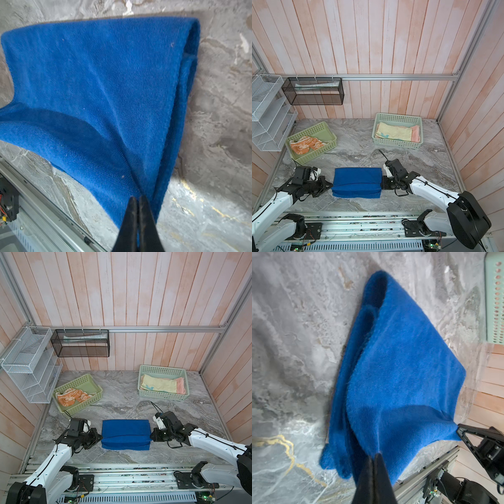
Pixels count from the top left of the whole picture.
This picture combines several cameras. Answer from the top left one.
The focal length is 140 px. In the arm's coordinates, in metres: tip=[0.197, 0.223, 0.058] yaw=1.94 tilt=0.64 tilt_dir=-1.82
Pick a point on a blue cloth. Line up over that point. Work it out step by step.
Blue cloth: pixel (97, 87)
Spot straight below the gripper: (150, 188)
Gap right in the image ≈ -0.069 m
Gap up in the image ≈ 0.080 m
Image right, in the arm's axes = (cos(yaw), sin(yaw)) = (cos(1.94), sin(1.94)) = (-0.361, 0.933)
Image up, in the arm's axes = (-sin(yaw), cos(yaw)) = (-0.933, -0.361)
Move = gap right * image right + gap up * image up = -0.069 * (-0.361, 0.933) + 0.080 * (-0.933, -0.361) = (-0.050, -0.093) m
Target = tip + move = (0.197, 0.223) + (-0.050, -0.093) = (0.147, 0.130) m
Distance to move = sqrt((-0.050)^2 + (-0.093)^2) = 0.106 m
Lined up before moving (within 0.02 m)? 0.106 >= 0.02, so no
